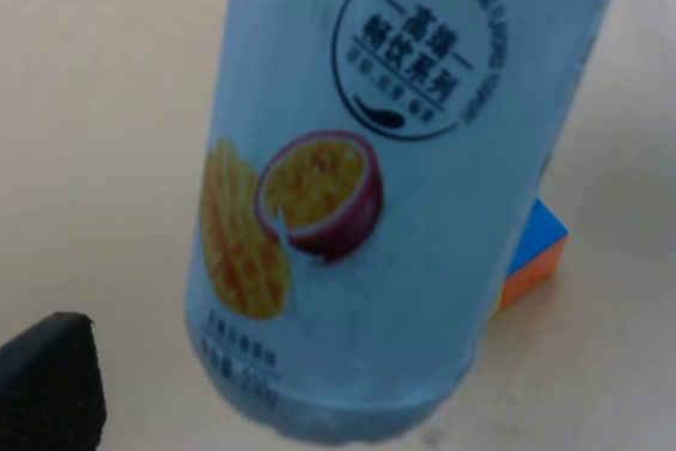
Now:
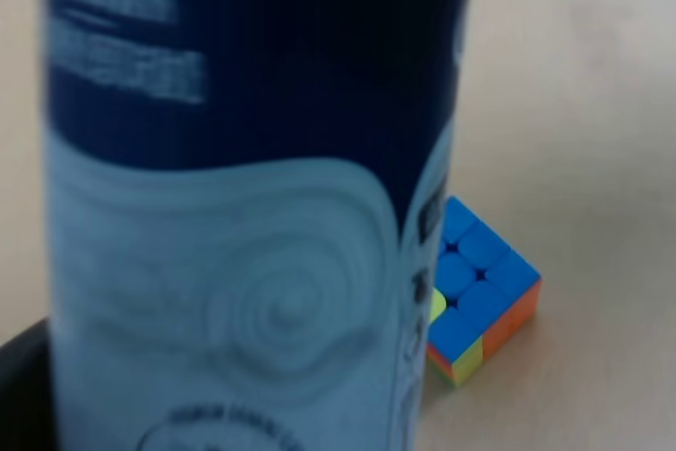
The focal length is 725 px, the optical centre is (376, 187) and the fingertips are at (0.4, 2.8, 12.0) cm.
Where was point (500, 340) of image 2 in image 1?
[518, 292]
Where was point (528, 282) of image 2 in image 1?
[554, 237]
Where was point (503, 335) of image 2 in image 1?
[522, 288]
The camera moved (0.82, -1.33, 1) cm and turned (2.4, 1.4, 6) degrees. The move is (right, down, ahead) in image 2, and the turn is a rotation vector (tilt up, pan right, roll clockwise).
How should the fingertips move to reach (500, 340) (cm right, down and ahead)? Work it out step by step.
Same point in image 1: (518, 292)
Lens distortion: small
Without the rotation = (518, 292) rotated by (-2.4, -1.4, -6) degrees = (512, 308)
Shift in y = 308 - 340 = -32 px
Pixels from centre = 308 - 187 = 121 px
Depth = (focal length · move down - pixels from centre · move ahead) / shift = (725 · (-1.33) - 121 · 1) / (-32) = (-964.25 - 121) / (-32) = -1085.25 / (-32) = 33.9 cm
Right of the camera = (x - centre x) · depth / focal length = (500 - 376) · 33.9 / 725 = 5.8 cm
Down from the camera = (y - centre y) · depth / focal length = (340 - 187) · 33.9 / 725 = 7.2 cm
Offset = (right, down, depth) - fingertips = (5.8, 7.2, 33.9) - (0.4, 2.8, 12.0) = (5.4, 4.4, 21.9) cm
Would closing now pinch that exact spot? no
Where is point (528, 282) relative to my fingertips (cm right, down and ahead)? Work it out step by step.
Same point in image 1: (554, 237)
Lens distortion: small
Without the rotation = (554, 237) rotated by (-2.4, -1.4, -6) degrees = (542, 249)
Shift in y = 249 - 282 = -33 px
Pixels from centre = 249 - 187 = 62 px
Depth = (focal length · move down - pixels from centre · move ahead) / shift = (725 · (-1.33) - 62 · 1) / (-33) = (-964.25 - 62) / (-33) = -1026.25 / (-33) = 31.1 cm
Right of the camera = (x - centre x) · depth / focal length = (528 - 376) · 31.1 / 725 = 6.5 cm
Down from the camera = (y - centre y) · depth / focal length = (282 - 187) · 31.1 / 725 = 4.1 cm
Offset = (right, down, depth) - fingertips = (6.5, 4.1, 31.1) - (0.4, 2.8, 12.0) = (6.1, 1.3, 19.1) cm
Would closing now pinch that exact spot? no
